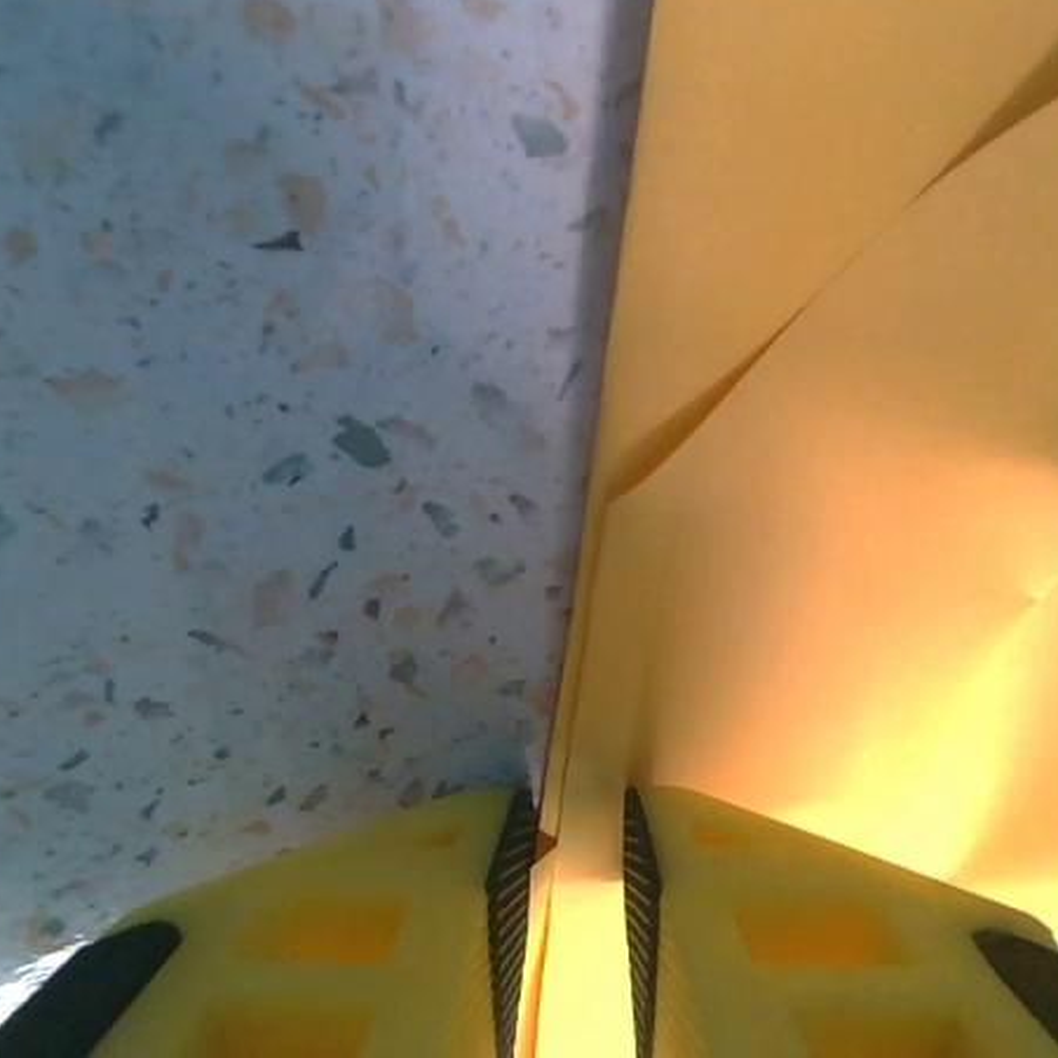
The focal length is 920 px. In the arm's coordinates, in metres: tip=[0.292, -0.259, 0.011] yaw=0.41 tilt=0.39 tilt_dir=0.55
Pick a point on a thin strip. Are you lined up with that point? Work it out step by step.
Thin strip: pixel (571, 836)
Going straight down, the gripper lands at: (575, 829)
Offset right in the image ≈ 0.000 m
Offset up in the image ≈ -0.001 m
Image right, in the arm's axes = (cos(yaw), sin(yaw)) = (cos(0.41), sin(0.41)) = (0.917, 0.399)
Image up, in the arm's axes = (-sin(yaw), cos(yaw)) = (-0.399, 0.917)
Move = offset right × image right + offset up × image up = 0.000 × (0.917, 0.399) + (-0.001) × (-0.399, 0.917) = (0.000, -0.001) m
New position = tip + move = (0.292, -0.259) + (0.000, -0.001) = (0.292, -0.260) m
Distance to move = √(0.000² + (-0.001)²) = 0.001 m
Lined up (within 0.02 m)? 0.001 < 0.02, so yes
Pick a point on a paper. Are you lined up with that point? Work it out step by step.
Paper: pixel (918, 519)
Going straight down, the gripper lands at: (575, 829)
Offset right in the image ≈ 0.033 m
Offset up in the image ≈ 0.031 m
Image right, in the arm's axes = (cos(yaw), sin(yaw)) = (cos(0.41), sin(0.41)) = (0.917, 0.399)
Image up, in the arm's axes = (-sin(yaw), cos(yaw)) = (-0.399, 0.917)
Move = offset right × image right + offset up × image up = 0.033 × (0.917, 0.399) + 0.031 × (-0.399, 0.917) = (0.018, 0.042) m
New position = tip + move = (0.292, -0.259) + (0.018, 0.042) = (0.310, -0.217) m
Distance to move = √(0.018² + 0.042²) = 0.046 m
Lined up (within 0.02 m)? 0.046 ≥ 0.02, so no
